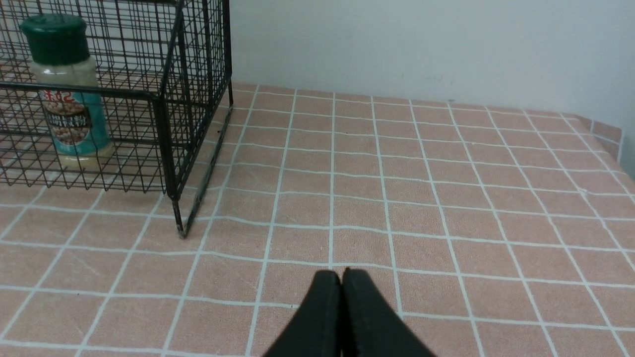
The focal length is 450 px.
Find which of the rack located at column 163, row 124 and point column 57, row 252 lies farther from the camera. point column 57, row 252
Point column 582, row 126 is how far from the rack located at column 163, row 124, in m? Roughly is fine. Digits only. 0.53
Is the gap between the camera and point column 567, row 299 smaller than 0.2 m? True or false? false
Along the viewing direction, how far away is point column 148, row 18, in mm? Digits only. 539
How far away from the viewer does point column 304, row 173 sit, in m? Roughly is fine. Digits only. 0.45
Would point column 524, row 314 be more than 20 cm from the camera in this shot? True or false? true
